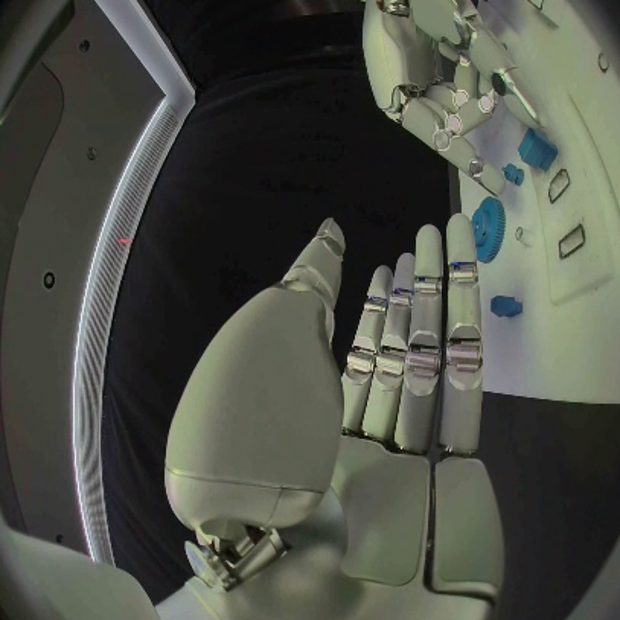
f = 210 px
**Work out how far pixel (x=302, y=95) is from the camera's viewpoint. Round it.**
Around 73 cm

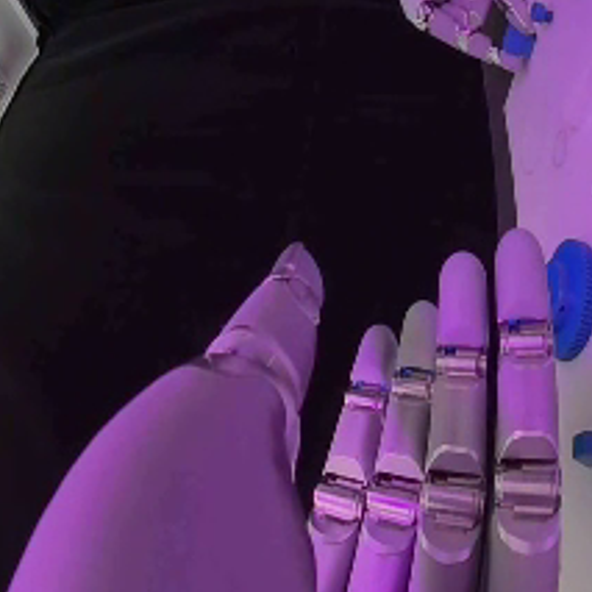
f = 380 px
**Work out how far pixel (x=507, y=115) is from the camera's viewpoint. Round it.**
Around 38 cm

